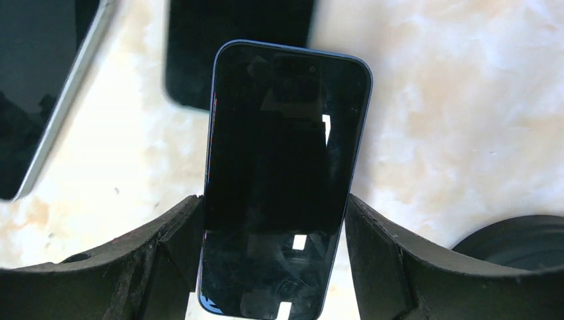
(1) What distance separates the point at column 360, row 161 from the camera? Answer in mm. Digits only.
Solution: 159
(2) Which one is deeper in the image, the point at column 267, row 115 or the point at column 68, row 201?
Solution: point at column 68, row 201
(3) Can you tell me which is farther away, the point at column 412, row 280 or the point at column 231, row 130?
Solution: point at column 231, row 130
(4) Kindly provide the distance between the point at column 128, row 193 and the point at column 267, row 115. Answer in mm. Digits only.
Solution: 105
